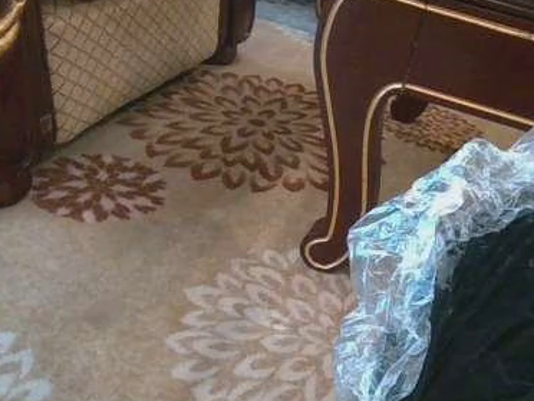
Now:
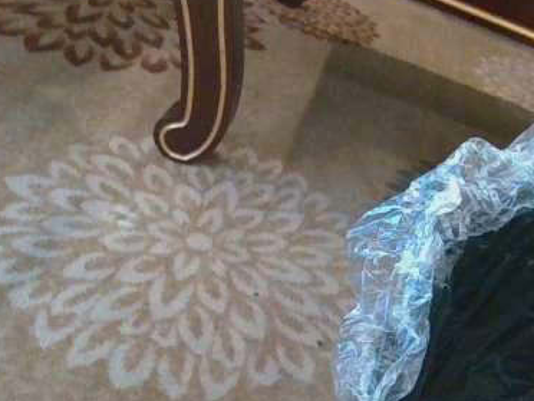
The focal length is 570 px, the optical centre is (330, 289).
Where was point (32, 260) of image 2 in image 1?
[209, 361]
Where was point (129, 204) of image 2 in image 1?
[283, 310]
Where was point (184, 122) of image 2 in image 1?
[328, 236]
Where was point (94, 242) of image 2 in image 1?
[256, 344]
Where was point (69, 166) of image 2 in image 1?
[232, 277]
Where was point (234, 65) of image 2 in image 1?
[373, 190]
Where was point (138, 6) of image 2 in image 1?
[277, 133]
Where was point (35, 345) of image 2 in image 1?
out of view
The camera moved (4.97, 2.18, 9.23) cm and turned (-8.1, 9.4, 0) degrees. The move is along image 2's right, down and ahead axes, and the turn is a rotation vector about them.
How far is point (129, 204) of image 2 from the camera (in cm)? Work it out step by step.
In image 1: (283, 310)
Lens distortion: small
With the camera's turn undone = (283, 310) rotated by (8.1, -9.4, 0) degrees = (186, 228)
Parallax in x = 186 − 129 = 57 px
Pixels from centre = 186 − 330 = -144 px
Depth = (focal length × move right − pixels from centre × move ahead) / parallax = (570 × 4.97 − (-144) × 9.23) / 57 = (2832.9 − (-1329.12)) / 57 = 4162.02 / 57 = 73.0 cm
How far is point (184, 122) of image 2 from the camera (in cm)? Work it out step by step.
In image 1: (328, 236)
Lens distortion: small
With the camera's turn undone = (328, 236) rotated by (8.1, -9.4, 0) degrees = (232, 152)
Parallax in x = 232 − 184 = 48 px
Pixels from centre = 232 − 330 = -98 px
Depth = (focal length × move right − pixels from centre × move ahead) / parallax = (570 × 4.97 − (-98) × 9.23) / 48 = (2832.9 − (-904.54)) / 48 = 3737.44 / 48 = 77.9 cm
